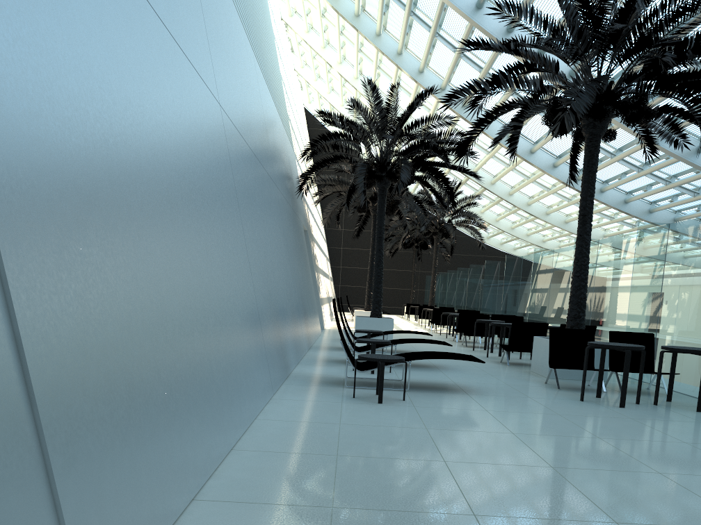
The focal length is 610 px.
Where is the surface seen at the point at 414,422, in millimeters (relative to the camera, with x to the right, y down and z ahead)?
(629, 1563, 5807)

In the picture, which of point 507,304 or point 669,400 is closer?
point 669,400

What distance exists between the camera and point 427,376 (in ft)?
31.1

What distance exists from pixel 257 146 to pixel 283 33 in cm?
2013

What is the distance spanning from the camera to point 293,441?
15.7 ft

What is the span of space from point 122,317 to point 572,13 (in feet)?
31.3

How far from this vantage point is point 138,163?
3663 millimetres

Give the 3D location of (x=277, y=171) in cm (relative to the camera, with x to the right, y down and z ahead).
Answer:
(-150, -184, 1302)

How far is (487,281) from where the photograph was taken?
21448 millimetres

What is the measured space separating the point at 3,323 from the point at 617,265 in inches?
463

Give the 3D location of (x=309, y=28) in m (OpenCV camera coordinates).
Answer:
(-1.82, -10.06, 28.90)

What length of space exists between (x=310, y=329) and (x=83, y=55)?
11304 millimetres

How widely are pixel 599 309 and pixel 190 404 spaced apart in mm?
10749

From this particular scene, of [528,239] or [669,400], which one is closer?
[669,400]

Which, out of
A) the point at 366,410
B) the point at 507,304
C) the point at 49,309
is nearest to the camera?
the point at 49,309

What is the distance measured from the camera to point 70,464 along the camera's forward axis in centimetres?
207

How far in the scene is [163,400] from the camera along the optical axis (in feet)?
10.4

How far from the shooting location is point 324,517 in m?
3.13

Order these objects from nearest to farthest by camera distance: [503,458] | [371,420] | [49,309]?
1. [49,309]
2. [503,458]
3. [371,420]

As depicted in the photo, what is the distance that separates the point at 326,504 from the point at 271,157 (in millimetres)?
9526

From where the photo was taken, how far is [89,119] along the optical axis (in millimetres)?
3040

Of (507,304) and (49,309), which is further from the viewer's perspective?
(507,304)

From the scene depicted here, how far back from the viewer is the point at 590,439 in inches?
214
